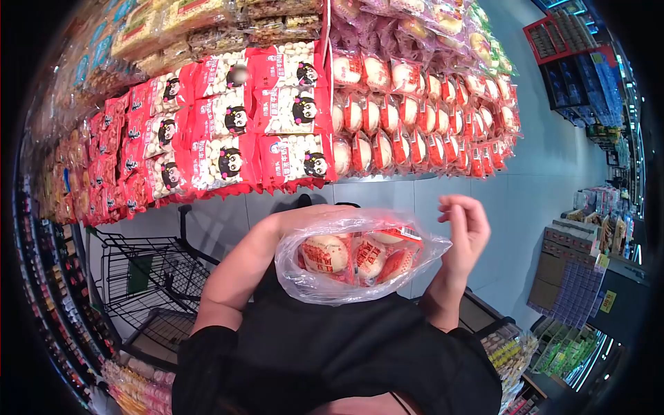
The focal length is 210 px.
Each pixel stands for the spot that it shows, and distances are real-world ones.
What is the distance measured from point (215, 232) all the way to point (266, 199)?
475 mm

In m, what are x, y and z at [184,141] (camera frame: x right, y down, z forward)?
(-0.240, -0.101, 0.258)

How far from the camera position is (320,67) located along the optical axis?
0.282 meters

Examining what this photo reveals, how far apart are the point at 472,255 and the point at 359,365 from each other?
8.06 inches

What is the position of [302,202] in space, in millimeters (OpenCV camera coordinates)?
(-234, -22, 1421)

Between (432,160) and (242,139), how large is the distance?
1.148ft

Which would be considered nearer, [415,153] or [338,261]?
[338,261]

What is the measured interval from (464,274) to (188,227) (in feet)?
5.453

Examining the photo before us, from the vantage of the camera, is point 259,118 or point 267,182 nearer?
point 259,118

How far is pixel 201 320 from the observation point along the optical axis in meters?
0.258

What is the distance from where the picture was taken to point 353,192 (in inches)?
57.57

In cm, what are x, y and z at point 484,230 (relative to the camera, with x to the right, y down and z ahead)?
(20.7, 3.5, 24.4)

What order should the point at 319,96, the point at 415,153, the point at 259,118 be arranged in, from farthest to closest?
the point at 415,153 → the point at 319,96 → the point at 259,118

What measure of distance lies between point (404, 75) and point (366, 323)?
40.3 cm

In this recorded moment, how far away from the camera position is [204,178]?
255 mm

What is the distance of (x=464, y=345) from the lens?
0.212 meters

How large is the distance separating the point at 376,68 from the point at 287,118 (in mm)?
194

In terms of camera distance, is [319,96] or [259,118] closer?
[259,118]

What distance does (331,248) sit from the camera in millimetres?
248

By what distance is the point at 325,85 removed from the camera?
28.2 centimetres

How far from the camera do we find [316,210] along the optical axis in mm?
313

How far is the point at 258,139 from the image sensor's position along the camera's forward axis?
0.293 metres

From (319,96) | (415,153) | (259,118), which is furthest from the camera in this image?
(415,153)
